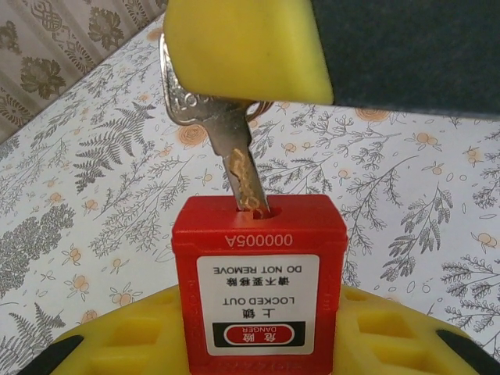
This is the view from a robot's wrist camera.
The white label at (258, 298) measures 3 centimeters across.
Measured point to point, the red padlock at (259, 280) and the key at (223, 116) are 4 centimeters apart.
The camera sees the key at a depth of 6 centimeters.
